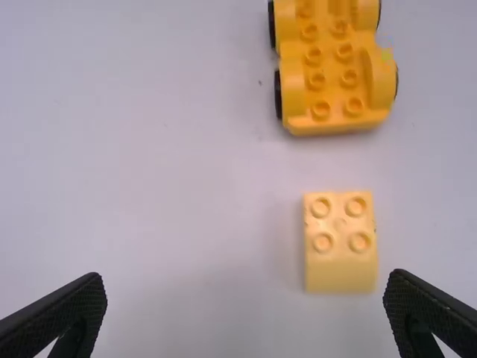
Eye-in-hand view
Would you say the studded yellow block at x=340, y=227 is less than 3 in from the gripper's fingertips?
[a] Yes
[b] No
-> [a] Yes
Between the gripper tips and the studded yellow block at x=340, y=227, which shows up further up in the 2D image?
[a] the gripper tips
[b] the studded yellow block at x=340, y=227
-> [b] the studded yellow block at x=340, y=227
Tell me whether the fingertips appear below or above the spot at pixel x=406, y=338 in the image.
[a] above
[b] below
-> [a] above
